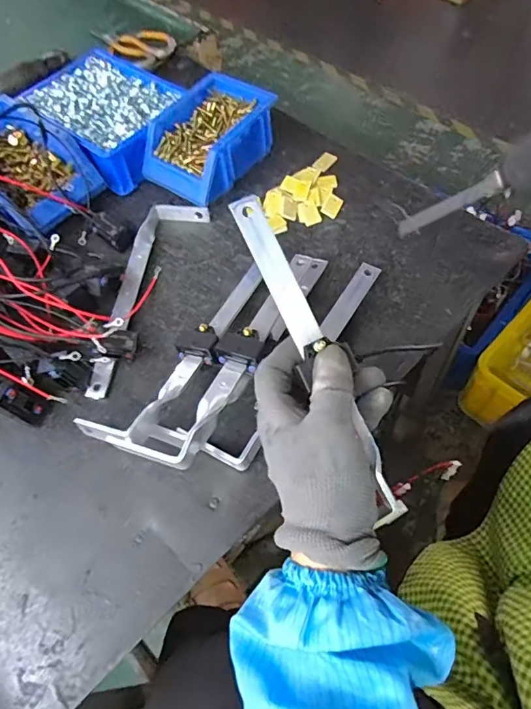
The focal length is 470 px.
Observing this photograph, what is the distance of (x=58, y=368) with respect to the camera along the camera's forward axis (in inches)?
17.04

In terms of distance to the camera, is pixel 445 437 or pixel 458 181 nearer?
pixel 445 437

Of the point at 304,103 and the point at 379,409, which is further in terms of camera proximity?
the point at 304,103

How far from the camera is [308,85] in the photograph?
2082mm

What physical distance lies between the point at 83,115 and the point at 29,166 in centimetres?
9.5

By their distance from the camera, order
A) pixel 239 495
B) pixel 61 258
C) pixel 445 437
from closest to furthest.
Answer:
1. pixel 239 495
2. pixel 61 258
3. pixel 445 437

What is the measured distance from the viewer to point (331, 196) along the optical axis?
1.831 feet

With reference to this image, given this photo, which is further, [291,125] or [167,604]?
[291,125]

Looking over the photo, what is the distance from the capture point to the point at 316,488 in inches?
10.46

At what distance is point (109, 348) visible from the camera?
446mm

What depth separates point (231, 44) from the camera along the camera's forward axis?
2.29 meters

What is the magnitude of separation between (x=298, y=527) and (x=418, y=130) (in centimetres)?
192.0

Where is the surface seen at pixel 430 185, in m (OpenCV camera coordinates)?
(0.596, -0.610, 1.706)

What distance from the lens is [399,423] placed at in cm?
93.4

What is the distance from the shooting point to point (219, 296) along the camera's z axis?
0.51m

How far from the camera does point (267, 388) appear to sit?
0.32 m

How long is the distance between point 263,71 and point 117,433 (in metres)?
2.25

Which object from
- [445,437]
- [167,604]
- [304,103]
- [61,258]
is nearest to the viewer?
[167,604]

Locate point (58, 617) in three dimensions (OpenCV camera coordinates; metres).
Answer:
(-0.160, 0.203, 0.365)

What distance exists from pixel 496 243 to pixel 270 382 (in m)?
0.33

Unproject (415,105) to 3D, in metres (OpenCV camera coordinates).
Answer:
(0.600, -0.997, 1.896)

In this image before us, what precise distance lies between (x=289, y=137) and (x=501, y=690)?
0.63m

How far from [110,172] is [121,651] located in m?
0.51
